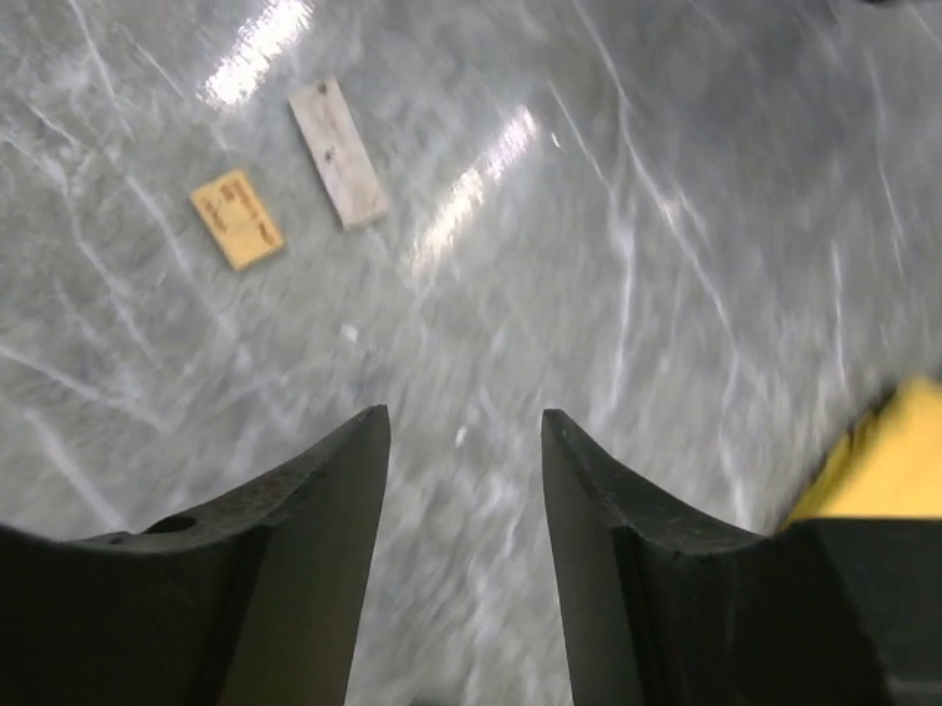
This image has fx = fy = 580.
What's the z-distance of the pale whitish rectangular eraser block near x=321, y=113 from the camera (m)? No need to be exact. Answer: roughly 0.22 m
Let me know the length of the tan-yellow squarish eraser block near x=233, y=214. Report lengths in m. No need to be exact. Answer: roughly 0.03 m
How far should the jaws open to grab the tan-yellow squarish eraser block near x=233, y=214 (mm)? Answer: roughly 22 mm
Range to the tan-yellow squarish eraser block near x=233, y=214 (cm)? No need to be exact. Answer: roughly 22 cm
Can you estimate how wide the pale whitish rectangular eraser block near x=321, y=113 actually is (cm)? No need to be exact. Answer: roughly 2 cm
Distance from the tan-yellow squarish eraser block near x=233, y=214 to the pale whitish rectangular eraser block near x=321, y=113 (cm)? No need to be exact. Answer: roughly 5 cm
